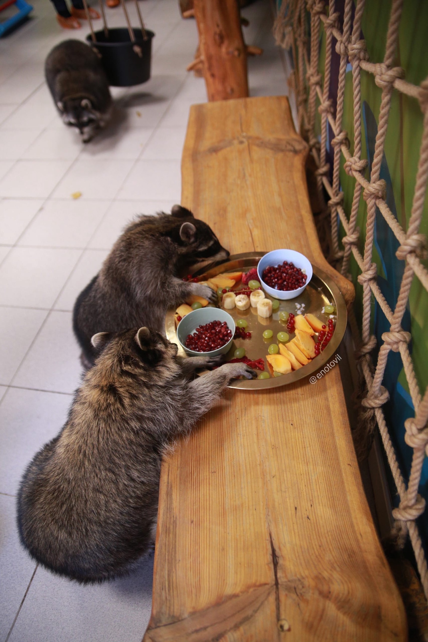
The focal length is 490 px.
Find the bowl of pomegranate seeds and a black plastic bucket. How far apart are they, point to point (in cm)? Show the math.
Bowl of pomegranate seeds: at (206, 332), depth: about 102.8 cm
Black plastic bucket: at (124, 56), depth: about 234.6 cm
Gap across the image: about 135.5 cm
Depth gap = 234.6 - 102.8 = 131.8 cm
Total distance = sqrt(gap across the image^2 + depth gap^2) = sqrt(135.5^2 + 131.8^2) = 189.0 cm
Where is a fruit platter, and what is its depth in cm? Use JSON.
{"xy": [265, 318], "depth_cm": 105.8}
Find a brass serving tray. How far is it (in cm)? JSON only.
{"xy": [258, 325], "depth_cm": 105.4}
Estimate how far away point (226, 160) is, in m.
1.441
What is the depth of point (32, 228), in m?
2.002
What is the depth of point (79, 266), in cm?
180.7
